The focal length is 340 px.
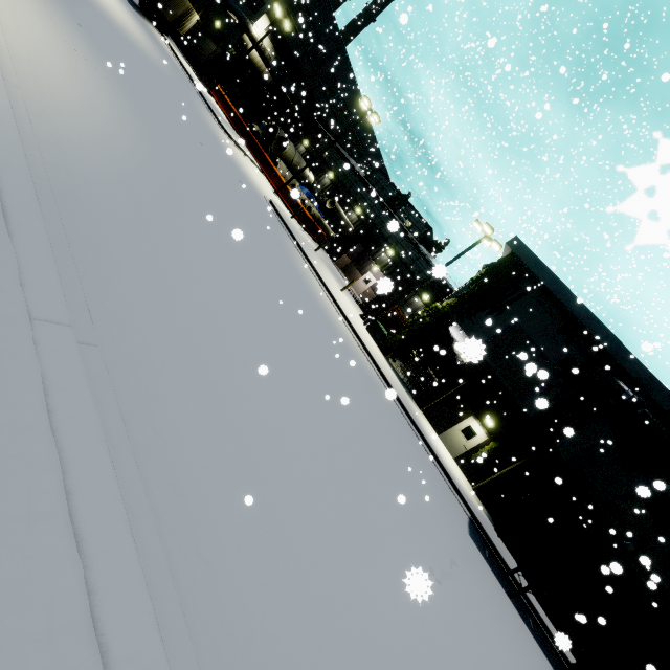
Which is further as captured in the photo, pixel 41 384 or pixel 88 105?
pixel 88 105

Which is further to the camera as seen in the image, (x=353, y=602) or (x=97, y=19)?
(x=97, y=19)

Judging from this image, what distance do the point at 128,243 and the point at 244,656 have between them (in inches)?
216

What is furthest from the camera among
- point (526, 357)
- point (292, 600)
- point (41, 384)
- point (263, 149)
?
point (263, 149)

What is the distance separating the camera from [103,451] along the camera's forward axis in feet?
8.71

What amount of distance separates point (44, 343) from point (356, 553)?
514cm

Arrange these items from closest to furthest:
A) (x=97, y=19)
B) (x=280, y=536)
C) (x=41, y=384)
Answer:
(x=41, y=384)
(x=280, y=536)
(x=97, y=19)

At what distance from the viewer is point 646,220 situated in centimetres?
30

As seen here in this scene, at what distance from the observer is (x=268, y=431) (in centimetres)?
543

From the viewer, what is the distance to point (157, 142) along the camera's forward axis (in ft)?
32.4

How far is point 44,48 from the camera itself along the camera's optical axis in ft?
23.6

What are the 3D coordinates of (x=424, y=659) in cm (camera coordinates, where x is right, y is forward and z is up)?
(140, 523, -506)

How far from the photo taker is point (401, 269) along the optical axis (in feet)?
107

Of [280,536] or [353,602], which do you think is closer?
[280,536]

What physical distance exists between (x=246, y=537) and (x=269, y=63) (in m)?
43.8

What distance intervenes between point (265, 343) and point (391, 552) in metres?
4.90

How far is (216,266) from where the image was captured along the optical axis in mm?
7855

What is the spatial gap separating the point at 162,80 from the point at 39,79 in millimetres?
14070

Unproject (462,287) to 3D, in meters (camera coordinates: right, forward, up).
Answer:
(8.01, 21.09, 3.00)

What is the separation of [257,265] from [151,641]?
383 inches

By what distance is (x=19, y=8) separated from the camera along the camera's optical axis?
737 cm

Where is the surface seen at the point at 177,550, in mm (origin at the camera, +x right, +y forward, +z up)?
(-1405, 2988, -1919)

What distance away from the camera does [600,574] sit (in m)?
11.3
